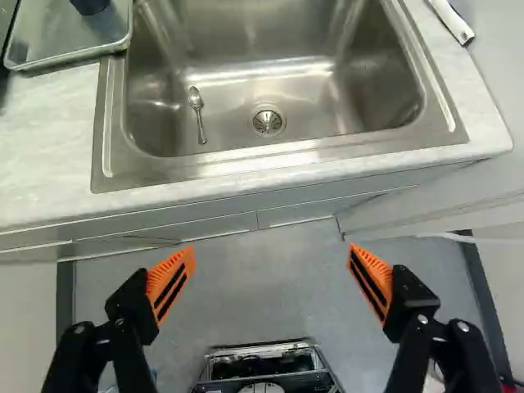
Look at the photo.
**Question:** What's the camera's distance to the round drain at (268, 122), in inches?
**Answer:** The round drain at (268, 122) sits about 22.7 inches away.

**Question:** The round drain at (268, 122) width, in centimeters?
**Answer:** Maybe 9.4 centimeters.

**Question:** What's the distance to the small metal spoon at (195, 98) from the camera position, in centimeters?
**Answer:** Close to 55.7 centimeters.

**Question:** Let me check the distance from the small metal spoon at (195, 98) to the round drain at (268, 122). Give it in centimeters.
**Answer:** 21.7 centimeters or so.

